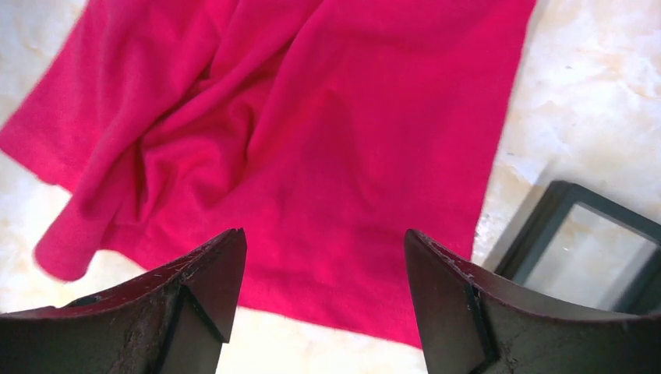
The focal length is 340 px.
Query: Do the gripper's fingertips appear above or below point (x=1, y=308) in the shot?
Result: above
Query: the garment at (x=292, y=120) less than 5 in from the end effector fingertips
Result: yes
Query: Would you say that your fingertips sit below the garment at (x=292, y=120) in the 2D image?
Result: yes
